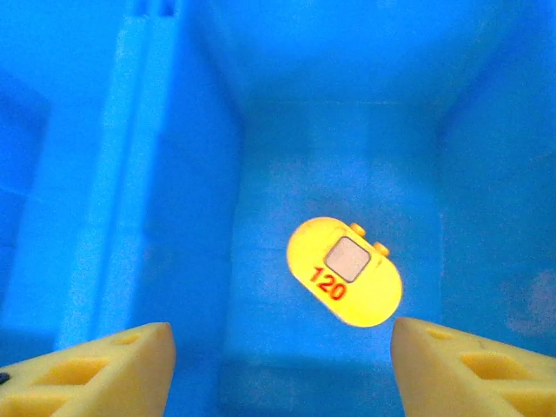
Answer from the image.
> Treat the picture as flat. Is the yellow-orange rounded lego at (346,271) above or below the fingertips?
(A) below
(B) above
B
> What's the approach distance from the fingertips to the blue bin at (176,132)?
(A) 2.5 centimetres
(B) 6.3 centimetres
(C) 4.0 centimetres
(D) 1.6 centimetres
B
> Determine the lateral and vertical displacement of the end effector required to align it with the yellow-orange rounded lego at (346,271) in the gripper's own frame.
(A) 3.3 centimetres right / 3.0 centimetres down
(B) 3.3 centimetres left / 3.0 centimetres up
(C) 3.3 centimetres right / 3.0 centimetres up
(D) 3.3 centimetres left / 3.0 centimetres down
A
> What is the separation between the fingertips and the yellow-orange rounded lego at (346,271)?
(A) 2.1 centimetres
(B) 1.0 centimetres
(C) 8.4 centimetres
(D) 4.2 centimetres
C
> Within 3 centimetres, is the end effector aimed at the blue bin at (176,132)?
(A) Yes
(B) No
B
